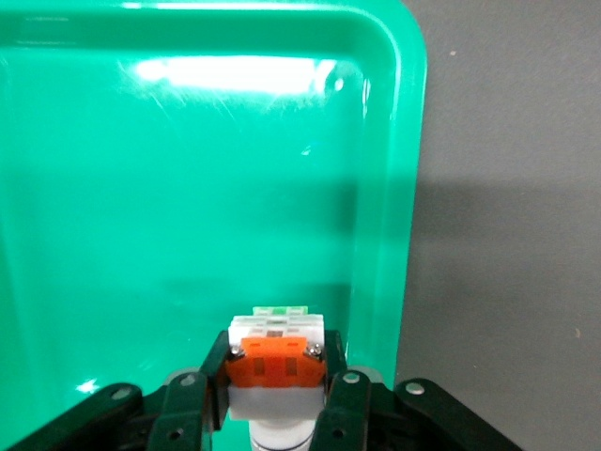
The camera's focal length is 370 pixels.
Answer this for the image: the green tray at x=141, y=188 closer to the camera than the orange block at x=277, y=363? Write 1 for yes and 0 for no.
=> 0
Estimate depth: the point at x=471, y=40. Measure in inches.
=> Somewhere near 7.0 inches.
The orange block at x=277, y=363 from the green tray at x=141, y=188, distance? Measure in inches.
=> 5.3 inches or so.
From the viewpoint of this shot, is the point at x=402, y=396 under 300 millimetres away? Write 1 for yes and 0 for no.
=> 1
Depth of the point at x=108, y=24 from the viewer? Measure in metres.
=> 0.173 metres.
